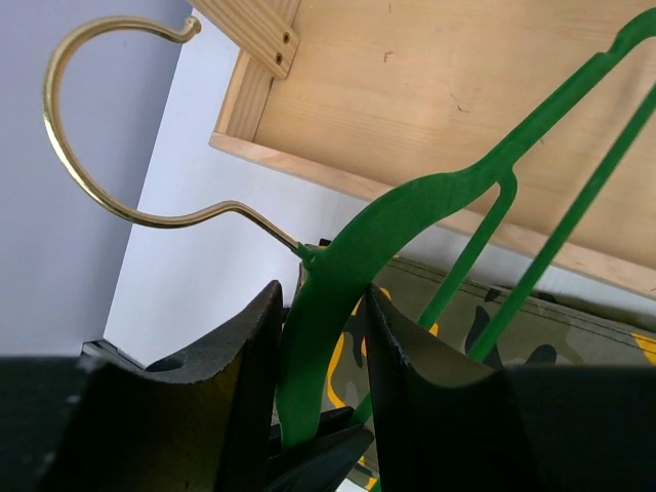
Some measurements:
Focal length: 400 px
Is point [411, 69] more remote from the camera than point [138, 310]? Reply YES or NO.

NO

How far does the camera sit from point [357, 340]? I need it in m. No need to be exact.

roughly 0.35 m

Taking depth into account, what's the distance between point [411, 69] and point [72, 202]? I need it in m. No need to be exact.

roughly 0.42 m

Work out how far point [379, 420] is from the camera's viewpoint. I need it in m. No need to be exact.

roughly 0.11 m

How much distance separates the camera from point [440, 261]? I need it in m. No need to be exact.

roughly 0.35 m

